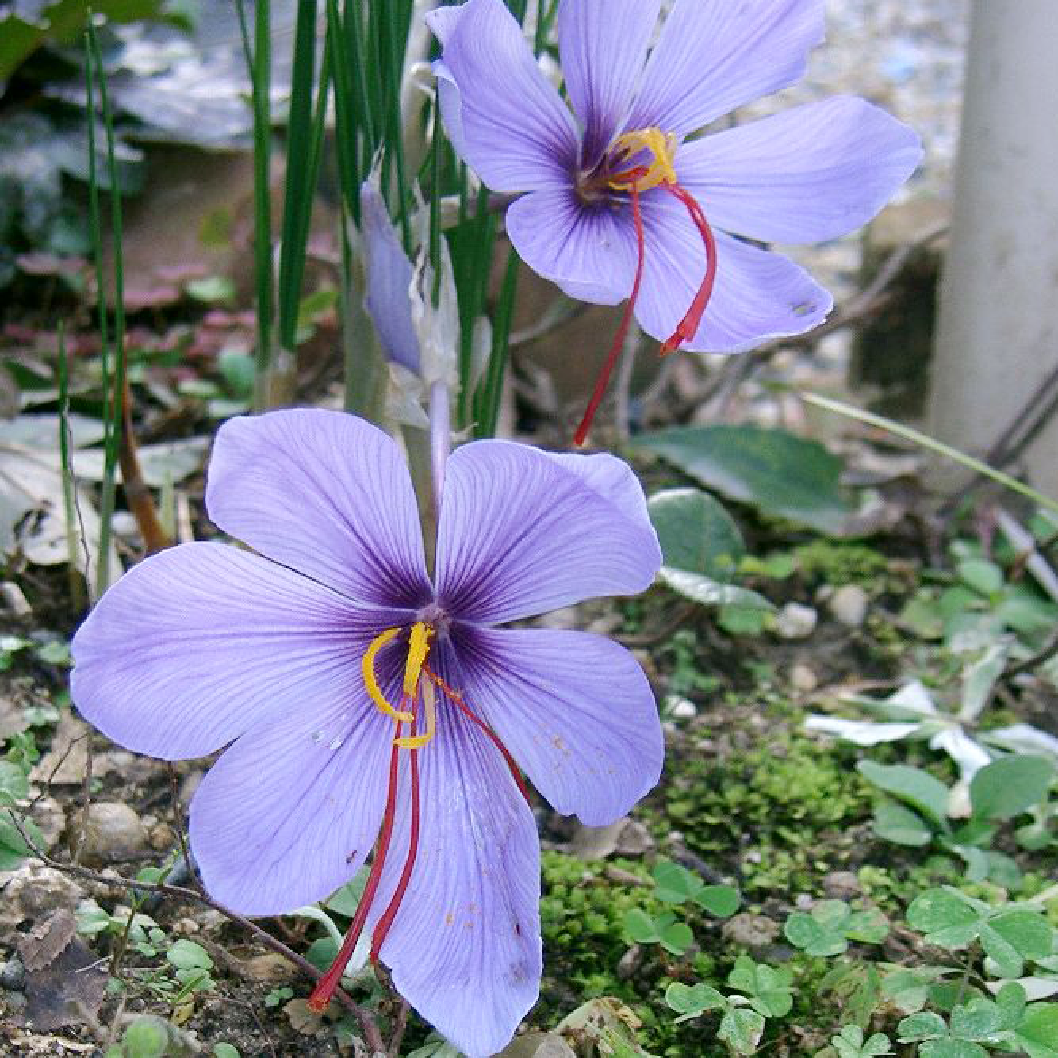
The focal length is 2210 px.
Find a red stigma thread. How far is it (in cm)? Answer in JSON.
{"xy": [365, 900], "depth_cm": 20.0}
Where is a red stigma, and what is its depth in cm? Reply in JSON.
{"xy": [633, 297], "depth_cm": 22.7}
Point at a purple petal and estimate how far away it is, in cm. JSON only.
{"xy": [211, 649], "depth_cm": 20.4}
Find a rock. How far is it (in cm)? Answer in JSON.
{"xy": [111, 831], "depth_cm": 24.2}
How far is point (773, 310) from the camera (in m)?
0.229
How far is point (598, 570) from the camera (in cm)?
20.4
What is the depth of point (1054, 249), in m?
0.336
